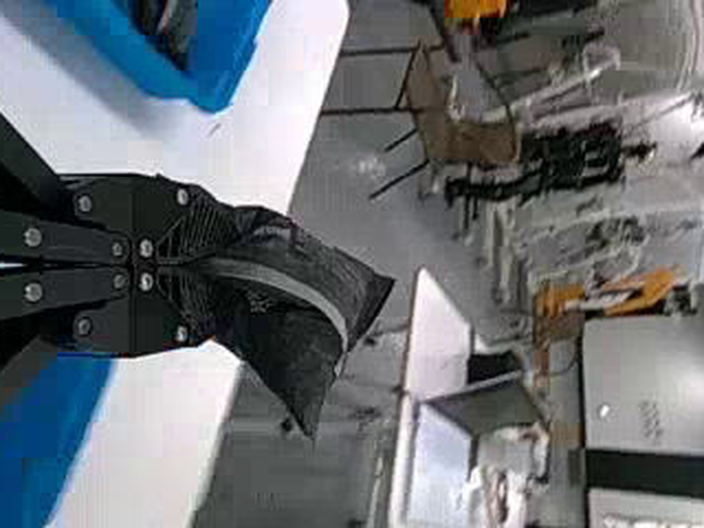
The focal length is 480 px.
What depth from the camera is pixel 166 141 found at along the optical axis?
48.8 cm

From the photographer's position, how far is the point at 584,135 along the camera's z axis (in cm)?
285.6

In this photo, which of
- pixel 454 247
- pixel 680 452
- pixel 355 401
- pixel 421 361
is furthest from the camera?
pixel 680 452

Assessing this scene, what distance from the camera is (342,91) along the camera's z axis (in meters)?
2.347

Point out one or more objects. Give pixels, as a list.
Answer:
- black package (295, 315)

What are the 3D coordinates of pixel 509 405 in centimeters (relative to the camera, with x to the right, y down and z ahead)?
(38.1, 34.3, 112.6)

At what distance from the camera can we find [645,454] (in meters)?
8.423

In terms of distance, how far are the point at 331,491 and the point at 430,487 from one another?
1.010m

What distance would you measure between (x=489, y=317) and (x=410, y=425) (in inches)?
132.11

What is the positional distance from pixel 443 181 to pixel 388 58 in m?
1.001

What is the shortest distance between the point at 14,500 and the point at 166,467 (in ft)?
0.552

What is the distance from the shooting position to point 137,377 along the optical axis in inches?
17.32

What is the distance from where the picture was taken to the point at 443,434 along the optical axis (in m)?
1.149

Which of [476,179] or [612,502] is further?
[612,502]

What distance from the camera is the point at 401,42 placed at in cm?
297.1

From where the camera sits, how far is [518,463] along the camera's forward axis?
1.312 m

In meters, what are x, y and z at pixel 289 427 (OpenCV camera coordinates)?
(-0.156, 0.417, 1.232)

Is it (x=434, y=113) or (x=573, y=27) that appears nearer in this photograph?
(x=434, y=113)
